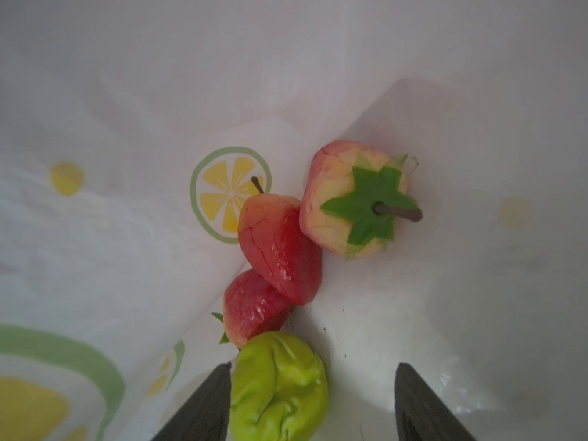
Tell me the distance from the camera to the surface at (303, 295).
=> approx. 145 mm
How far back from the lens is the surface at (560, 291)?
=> approx. 79 mm
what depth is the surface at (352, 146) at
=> approx. 103 mm
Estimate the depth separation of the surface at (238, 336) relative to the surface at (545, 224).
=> approx. 83 mm
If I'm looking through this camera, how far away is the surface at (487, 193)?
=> approx. 95 mm
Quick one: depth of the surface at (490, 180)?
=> approx. 94 mm
